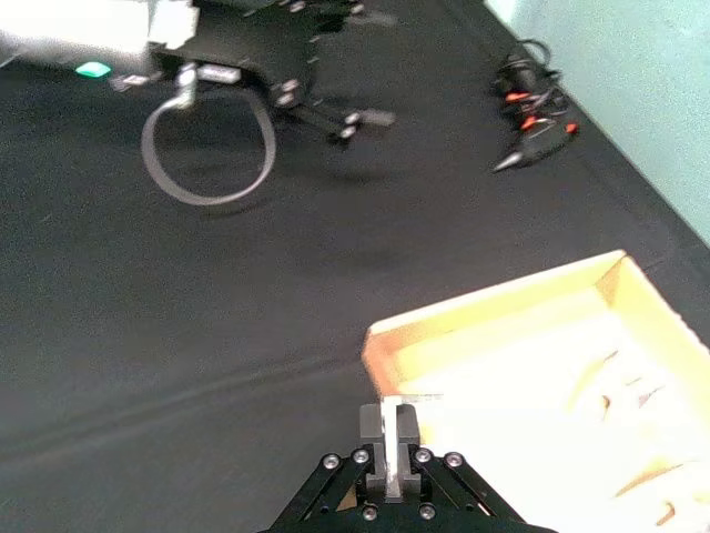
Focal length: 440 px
Less than 40 centimetres between the lens and pixel (219, 384)?
Yep
closer one? pixel (443, 162) / pixel (138, 488)
Pixel (138, 488)
Please estimate how far pixel (443, 162) lies from pixel (138, 488).
33.6 centimetres
Where along the depth axis is pixel (455, 375), counting from the camera?
28.6 centimetres
Tell me how far into the scene pixel (90, 40) sits, measured from the camera.
23.5 centimetres
Pixel (402, 335) — depth?
27.4 centimetres
Quick one: depth of pixel (279, 442)?
25.1 centimetres
